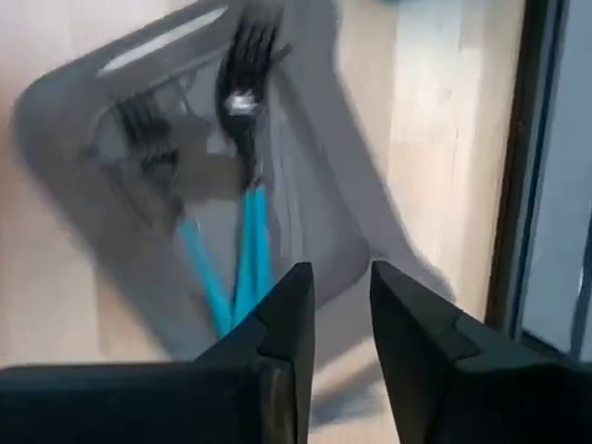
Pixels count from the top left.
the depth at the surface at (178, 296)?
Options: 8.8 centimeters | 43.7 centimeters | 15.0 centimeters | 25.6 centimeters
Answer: 25.6 centimeters
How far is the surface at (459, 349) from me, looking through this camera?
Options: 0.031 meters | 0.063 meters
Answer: 0.063 meters
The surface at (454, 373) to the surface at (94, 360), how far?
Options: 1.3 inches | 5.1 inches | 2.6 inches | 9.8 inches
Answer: 9.8 inches
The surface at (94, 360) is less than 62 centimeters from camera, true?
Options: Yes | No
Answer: Yes
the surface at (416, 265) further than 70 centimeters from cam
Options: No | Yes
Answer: No
